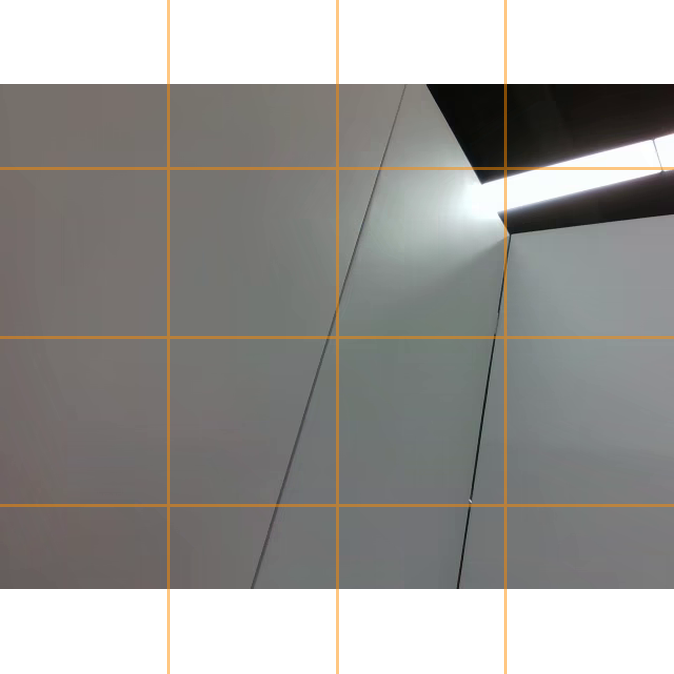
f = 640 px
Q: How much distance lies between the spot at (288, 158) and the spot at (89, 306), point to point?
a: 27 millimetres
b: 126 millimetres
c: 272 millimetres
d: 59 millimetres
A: c
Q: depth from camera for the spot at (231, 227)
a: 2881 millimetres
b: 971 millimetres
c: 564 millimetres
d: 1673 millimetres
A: c
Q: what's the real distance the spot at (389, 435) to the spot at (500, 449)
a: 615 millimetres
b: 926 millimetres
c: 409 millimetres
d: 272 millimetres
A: d
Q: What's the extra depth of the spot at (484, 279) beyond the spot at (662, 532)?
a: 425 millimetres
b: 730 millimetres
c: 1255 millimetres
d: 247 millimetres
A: d
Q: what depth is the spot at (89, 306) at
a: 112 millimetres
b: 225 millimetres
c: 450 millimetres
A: c
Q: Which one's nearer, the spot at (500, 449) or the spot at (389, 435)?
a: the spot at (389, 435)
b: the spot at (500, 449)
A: a
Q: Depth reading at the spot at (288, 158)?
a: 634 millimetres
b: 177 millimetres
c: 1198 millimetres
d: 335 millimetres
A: a
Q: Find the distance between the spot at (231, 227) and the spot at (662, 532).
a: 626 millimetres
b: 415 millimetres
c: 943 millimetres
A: a
